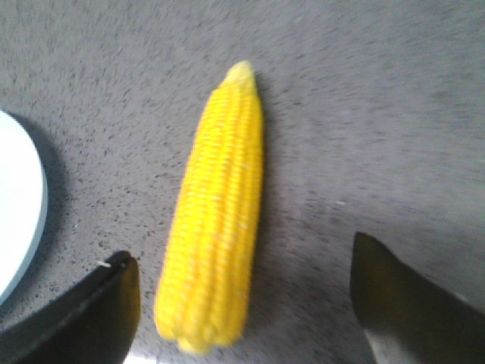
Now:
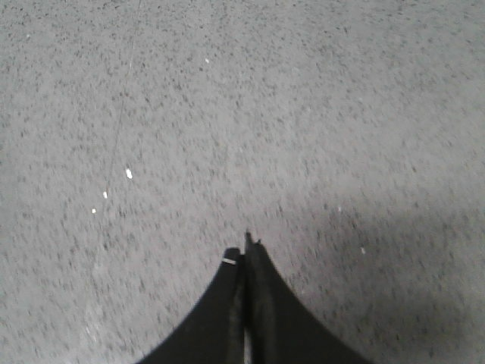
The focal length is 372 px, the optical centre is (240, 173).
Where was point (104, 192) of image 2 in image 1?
hidden
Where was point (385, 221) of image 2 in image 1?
out of view
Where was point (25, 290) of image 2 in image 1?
hidden
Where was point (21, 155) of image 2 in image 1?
[103, 175]
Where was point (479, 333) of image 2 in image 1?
out of view
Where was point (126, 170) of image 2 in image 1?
hidden
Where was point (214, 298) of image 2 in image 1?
on the gripper
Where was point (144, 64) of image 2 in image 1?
hidden
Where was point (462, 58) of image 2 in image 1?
out of view
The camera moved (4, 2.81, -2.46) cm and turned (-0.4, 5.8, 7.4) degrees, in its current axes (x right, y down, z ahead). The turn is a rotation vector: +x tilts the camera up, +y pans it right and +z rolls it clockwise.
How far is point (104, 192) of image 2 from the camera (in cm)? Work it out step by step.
Same point in image 1: hidden, so can't triangulate
Estimated depth ~ 26.9 cm
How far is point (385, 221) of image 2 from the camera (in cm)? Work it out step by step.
Same point in image 1: out of view, so can't triangulate
Estimated depth ~ 24.8 cm
